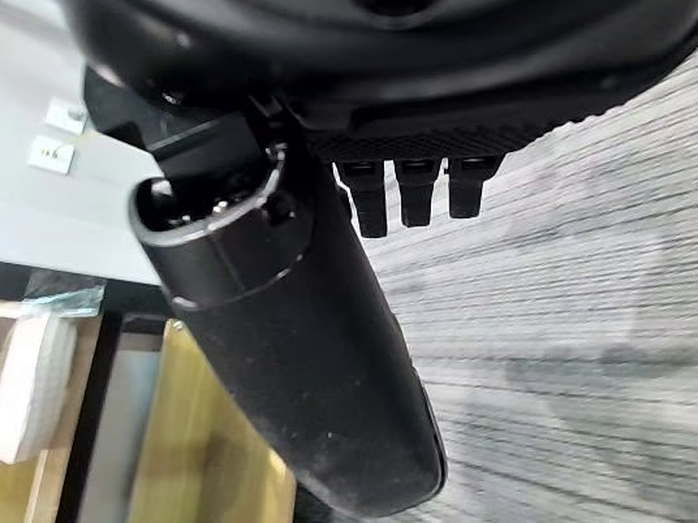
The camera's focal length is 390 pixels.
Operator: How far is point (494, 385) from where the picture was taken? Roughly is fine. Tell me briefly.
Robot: About 30 cm.
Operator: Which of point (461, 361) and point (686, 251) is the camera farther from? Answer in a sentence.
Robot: Point (461, 361) is the more distant one.
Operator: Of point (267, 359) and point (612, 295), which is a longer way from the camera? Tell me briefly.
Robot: point (612, 295)
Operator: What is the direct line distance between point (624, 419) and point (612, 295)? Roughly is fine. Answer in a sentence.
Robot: They're about 7 cm apart.
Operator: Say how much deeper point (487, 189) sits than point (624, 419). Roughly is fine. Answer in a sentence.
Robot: It's 12 cm farther away.
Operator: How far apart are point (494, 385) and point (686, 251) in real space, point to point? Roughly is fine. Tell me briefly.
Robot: Somewhere around 16 cm.
